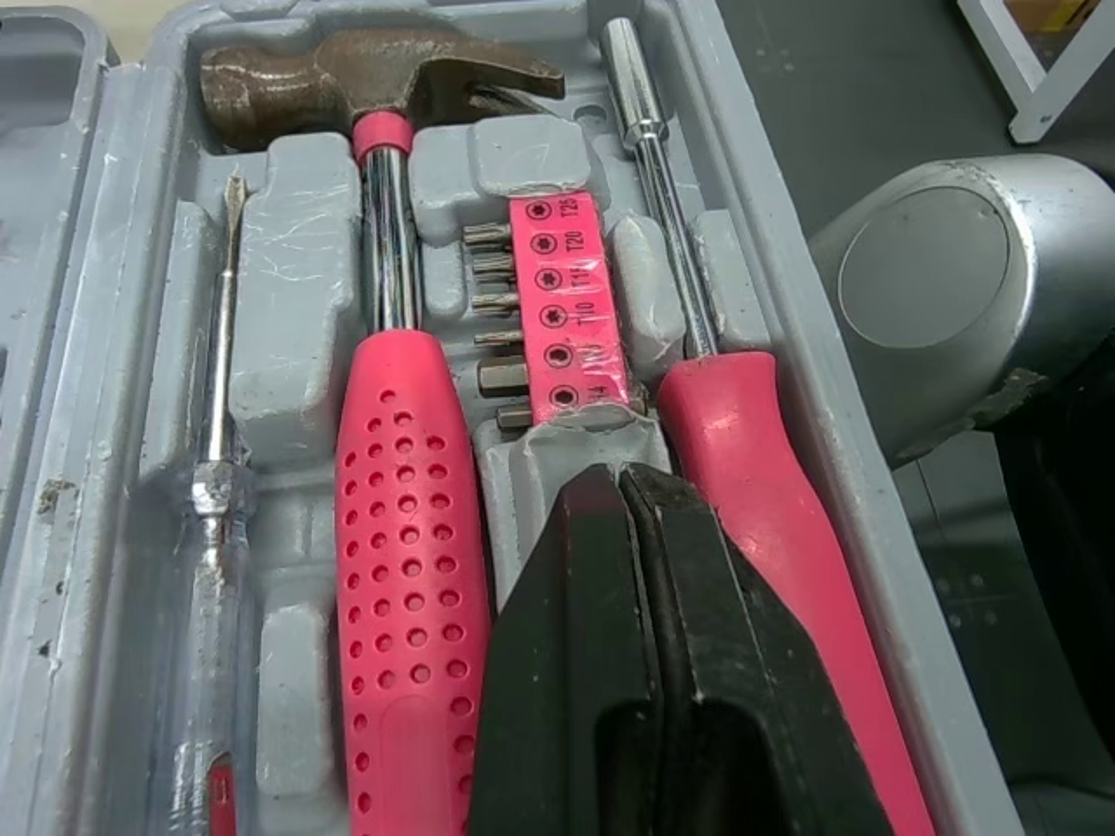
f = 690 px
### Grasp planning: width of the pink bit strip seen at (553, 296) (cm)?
Maybe 1.6 cm.

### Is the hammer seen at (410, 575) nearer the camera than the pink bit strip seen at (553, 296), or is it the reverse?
The hammer, by the look of it.

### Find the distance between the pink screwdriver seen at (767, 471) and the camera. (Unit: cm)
Its depth is about 10.0 cm.

